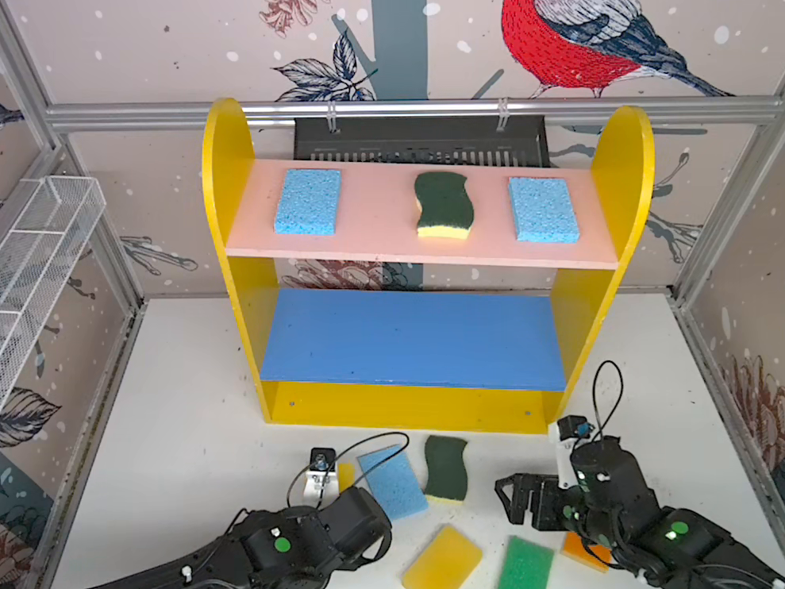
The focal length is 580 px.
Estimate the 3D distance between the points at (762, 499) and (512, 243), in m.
0.65
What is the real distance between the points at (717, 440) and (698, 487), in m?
0.12
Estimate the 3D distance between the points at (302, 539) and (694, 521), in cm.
40.2
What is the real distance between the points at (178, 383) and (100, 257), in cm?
31.3
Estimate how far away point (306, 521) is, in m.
0.61
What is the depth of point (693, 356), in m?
1.14
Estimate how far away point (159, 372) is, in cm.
110.9
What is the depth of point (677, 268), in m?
1.23
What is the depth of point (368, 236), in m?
0.74
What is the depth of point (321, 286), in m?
1.26
